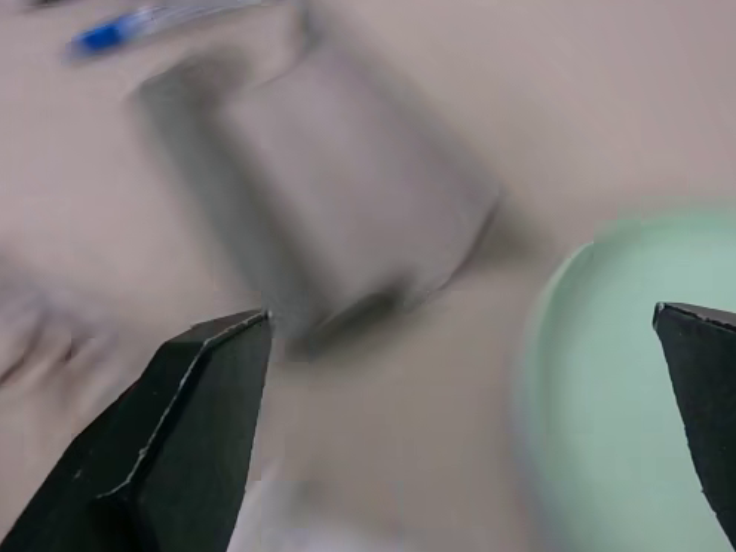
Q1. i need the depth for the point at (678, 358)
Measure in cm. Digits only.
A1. 9.3

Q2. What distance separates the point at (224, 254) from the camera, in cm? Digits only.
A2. 22.5

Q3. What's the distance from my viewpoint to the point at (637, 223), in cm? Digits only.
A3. 22.9

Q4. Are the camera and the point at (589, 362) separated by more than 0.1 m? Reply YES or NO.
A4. YES

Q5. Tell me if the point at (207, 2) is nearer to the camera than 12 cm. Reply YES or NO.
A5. NO

